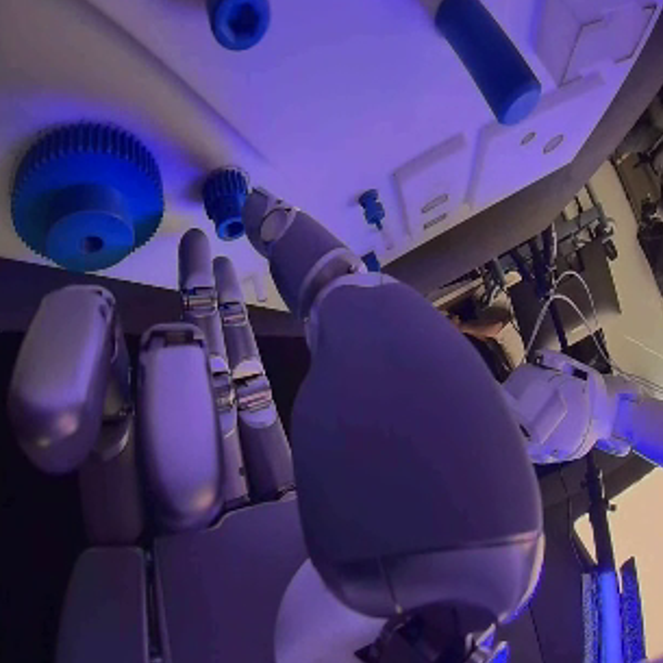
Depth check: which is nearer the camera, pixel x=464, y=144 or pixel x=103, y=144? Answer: Pixel x=103, y=144.
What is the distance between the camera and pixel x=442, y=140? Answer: About 0.155 m.
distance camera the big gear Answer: About 0.071 m.
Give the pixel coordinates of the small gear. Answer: x=224, y=198
